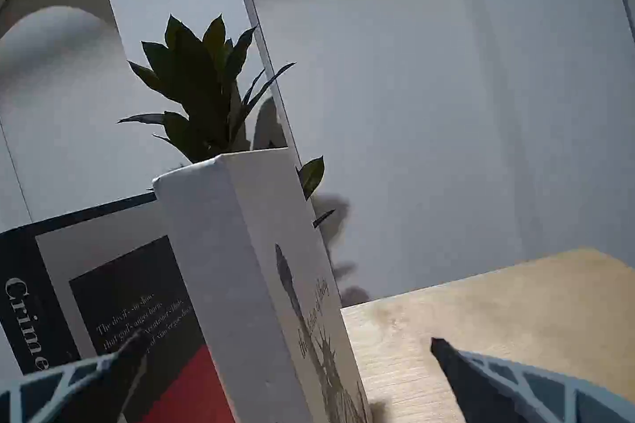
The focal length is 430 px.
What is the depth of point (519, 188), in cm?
159.5
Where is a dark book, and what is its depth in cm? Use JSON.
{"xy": [75, 282], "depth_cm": 24.8}
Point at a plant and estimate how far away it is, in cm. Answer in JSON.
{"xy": [192, 71], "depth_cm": 124.1}
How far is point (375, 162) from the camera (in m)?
1.71
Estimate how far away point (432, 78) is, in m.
1.61
